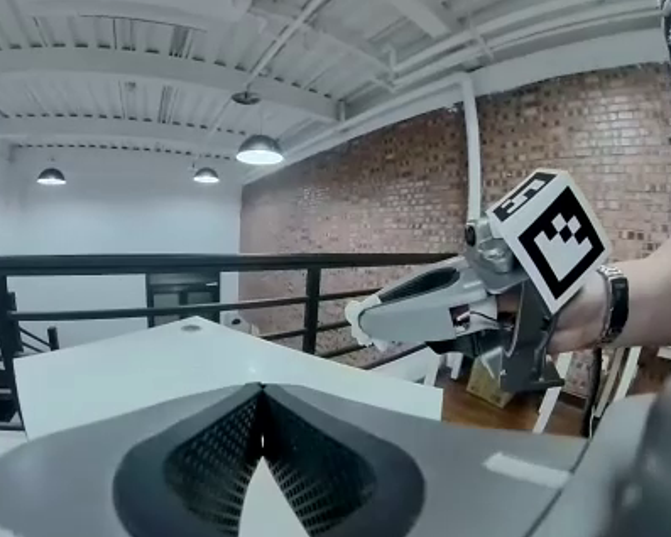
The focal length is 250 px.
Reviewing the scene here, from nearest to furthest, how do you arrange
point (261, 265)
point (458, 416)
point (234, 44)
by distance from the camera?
point (261, 265) < point (458, 416) < point (234, 44)

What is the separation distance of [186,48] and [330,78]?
1612 millimetres

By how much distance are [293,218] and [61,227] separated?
469.5cm

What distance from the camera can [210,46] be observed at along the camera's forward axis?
5.980ft

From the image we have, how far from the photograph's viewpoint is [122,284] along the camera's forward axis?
399.7 cm

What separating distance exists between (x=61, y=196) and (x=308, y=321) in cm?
570.5

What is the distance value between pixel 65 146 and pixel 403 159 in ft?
19.934

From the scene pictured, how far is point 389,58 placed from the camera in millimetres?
2023

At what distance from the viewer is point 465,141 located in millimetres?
2130

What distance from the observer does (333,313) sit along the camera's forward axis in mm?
3547

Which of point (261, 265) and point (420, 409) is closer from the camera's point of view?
point (420, 409)

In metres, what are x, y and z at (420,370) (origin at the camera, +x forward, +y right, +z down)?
(1.906, 0.656, 0.758)

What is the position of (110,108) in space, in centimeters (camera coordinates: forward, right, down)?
(240.4, -306.3, -239.1)

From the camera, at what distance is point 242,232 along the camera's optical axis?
19.967ft

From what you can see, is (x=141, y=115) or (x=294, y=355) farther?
(x=141, y=115)

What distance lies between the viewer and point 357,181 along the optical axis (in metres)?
3.148

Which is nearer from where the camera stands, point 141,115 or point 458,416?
point 458,416

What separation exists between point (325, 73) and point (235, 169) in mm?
3853

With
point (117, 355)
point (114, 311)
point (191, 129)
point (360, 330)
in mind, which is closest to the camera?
point (360, 330)

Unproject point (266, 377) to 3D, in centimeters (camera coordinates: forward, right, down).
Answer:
(50.8, -13.9, 23.5)

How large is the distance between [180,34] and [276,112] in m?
1.924

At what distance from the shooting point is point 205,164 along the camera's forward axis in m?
5.129

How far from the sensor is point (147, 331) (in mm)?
608
